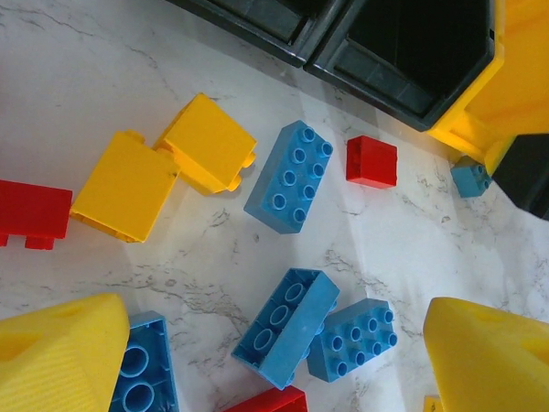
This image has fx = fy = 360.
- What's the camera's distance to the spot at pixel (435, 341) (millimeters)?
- around 90 mm
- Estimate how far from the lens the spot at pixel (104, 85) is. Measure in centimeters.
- around 17.8 cm
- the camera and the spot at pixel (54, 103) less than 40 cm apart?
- yes
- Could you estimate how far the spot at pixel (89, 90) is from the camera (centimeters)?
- around 17.4 cm
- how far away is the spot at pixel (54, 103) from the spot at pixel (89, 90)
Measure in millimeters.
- around 17 mm
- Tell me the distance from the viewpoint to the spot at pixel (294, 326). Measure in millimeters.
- around 190 mm
